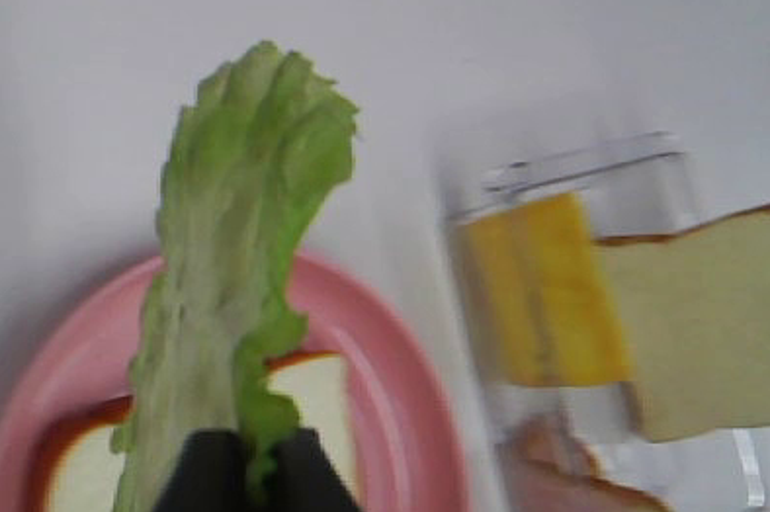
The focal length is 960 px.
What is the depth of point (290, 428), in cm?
11.5
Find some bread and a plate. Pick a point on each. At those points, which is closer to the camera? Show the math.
Bread: pixel (743, 307), depth ≈ 45.9 cm
Plate: pixel (413, 483), depth ≈ 40.9 cm
Compare the depths: 40.9 < 45.9
Answer: plate
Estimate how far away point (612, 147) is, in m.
0.469
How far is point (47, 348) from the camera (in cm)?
32.0
